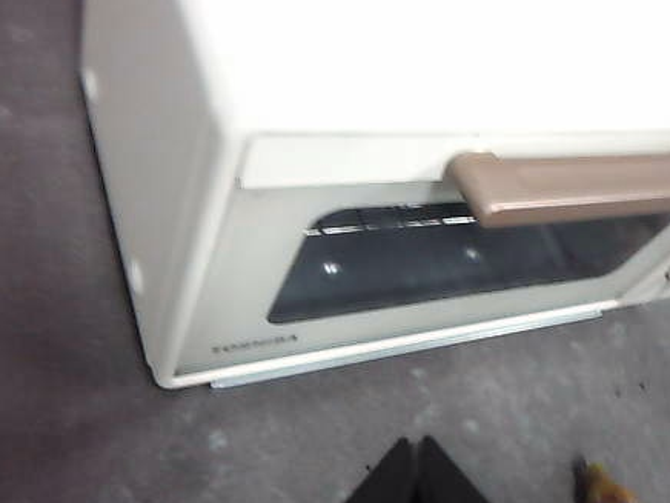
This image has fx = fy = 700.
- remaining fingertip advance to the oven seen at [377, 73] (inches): 5
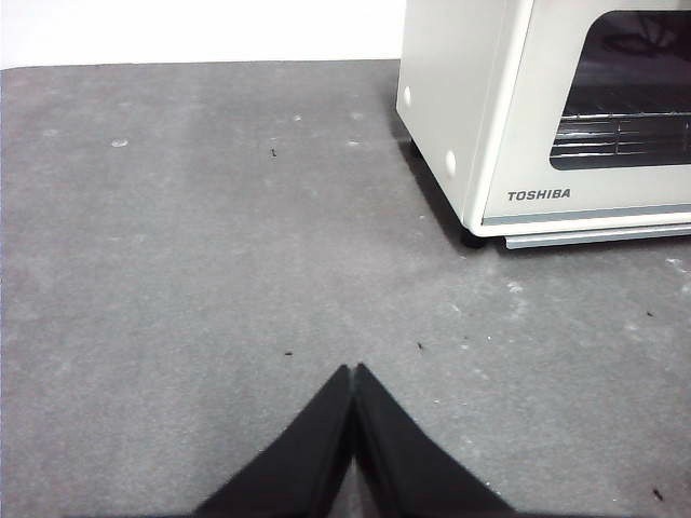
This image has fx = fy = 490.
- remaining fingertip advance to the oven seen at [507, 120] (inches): 7
